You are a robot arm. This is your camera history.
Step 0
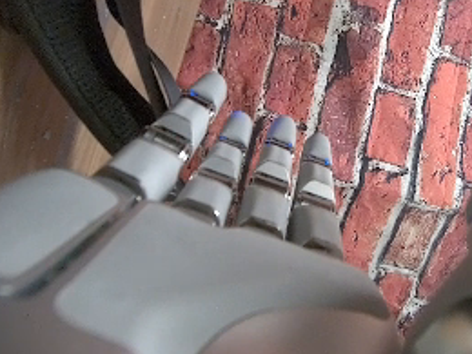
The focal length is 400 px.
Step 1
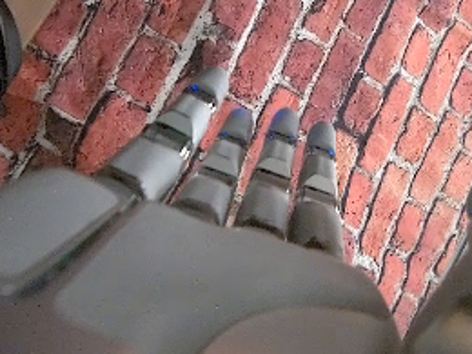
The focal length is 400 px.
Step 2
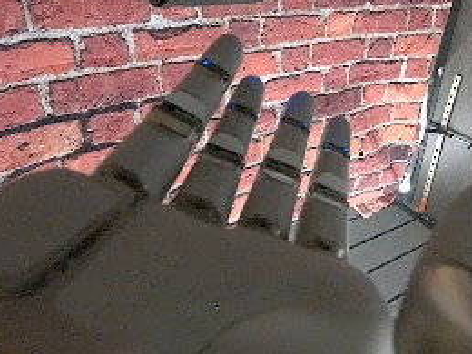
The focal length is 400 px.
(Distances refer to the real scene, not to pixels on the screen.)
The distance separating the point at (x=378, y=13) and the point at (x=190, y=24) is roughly 54cm.
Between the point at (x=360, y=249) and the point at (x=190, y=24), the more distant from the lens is the point at (x=360, y=249).
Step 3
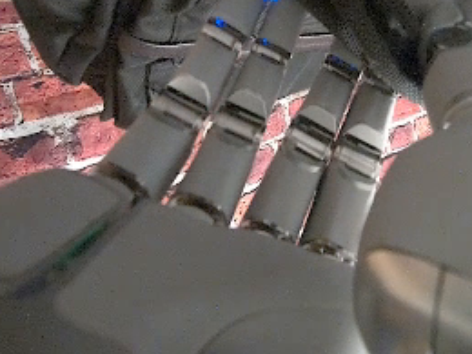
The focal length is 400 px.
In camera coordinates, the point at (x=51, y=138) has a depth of 65cm.
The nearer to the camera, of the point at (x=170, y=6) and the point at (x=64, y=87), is the point at (x=170, y=6).
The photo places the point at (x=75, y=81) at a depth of 33cm.
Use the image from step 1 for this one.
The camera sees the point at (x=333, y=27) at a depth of 66cm.
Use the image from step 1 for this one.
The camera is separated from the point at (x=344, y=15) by 66cm.
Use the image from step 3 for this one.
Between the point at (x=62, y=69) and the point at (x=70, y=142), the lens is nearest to the point at (x=62, y=69).
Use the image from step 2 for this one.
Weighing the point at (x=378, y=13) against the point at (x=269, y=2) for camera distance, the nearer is the point at (x=269, y=2).
